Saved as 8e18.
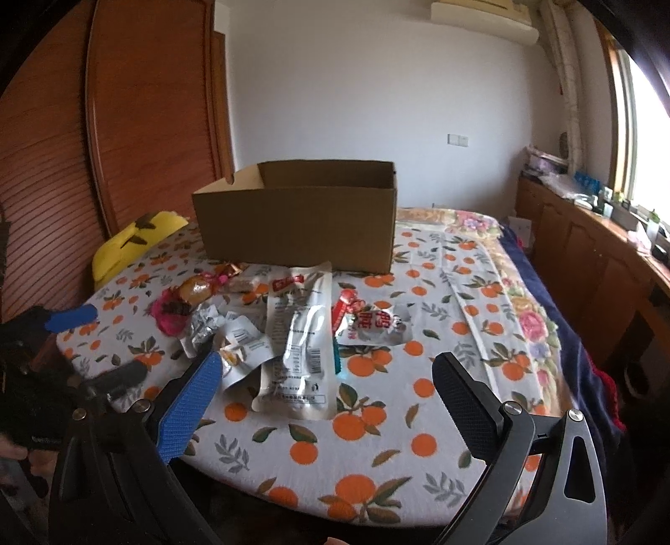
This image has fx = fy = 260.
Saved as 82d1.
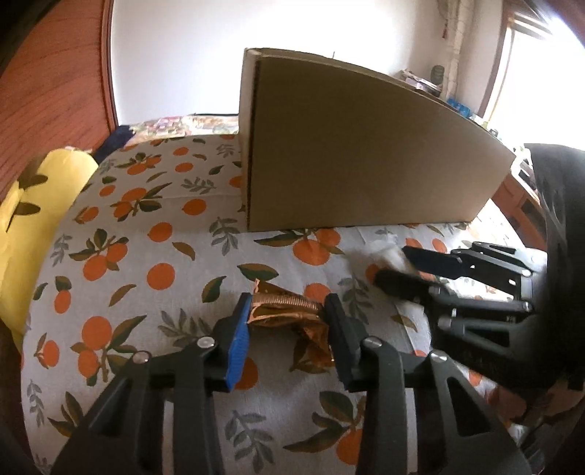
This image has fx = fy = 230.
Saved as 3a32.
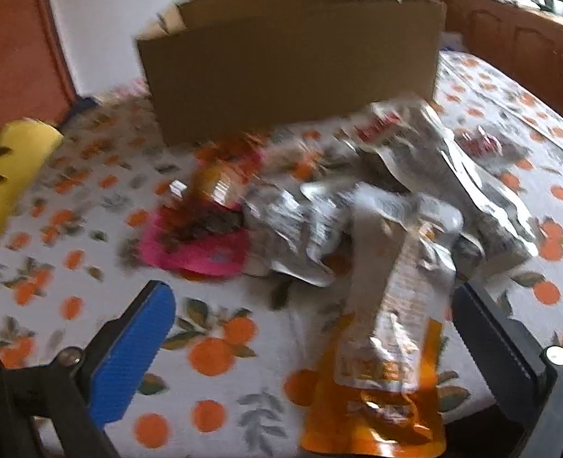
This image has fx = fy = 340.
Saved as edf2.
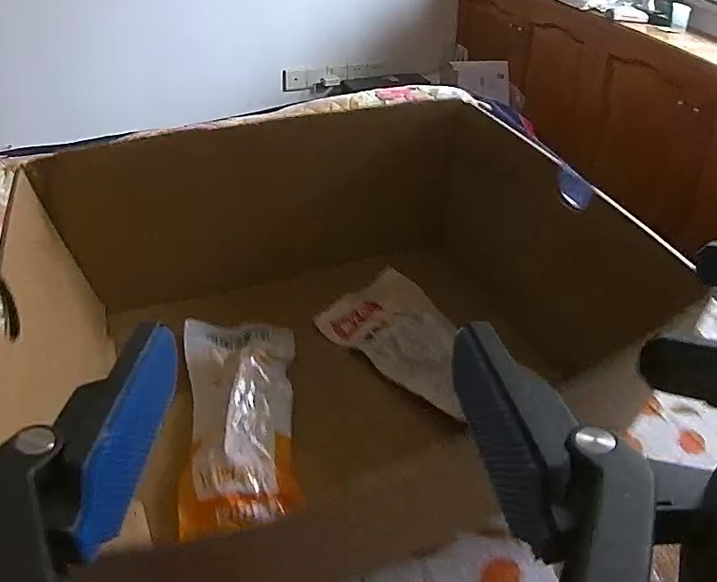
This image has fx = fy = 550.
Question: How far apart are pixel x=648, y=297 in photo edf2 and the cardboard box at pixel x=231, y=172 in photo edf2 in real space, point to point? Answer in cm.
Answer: 25.3

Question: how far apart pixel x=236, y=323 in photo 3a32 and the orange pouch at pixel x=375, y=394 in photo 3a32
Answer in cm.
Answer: 8.8

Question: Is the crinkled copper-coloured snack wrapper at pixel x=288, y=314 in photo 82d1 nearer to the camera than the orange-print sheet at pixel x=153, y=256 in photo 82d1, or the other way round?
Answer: crinkled copper-coloured snack wrapper

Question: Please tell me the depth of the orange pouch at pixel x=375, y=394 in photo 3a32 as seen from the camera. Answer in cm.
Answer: 13.5

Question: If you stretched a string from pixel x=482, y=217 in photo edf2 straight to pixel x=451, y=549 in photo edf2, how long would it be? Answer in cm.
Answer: 22.5

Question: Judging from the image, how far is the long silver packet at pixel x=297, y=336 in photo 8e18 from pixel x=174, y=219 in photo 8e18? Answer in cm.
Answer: 69.0

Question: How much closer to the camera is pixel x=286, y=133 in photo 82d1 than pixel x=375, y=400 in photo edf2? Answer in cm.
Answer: 21.1

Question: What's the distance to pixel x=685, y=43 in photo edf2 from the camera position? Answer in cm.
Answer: 121.7

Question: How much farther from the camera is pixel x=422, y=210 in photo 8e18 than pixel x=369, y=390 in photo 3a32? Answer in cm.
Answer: 112.7

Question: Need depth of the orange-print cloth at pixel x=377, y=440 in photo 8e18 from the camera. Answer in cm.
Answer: 16.6

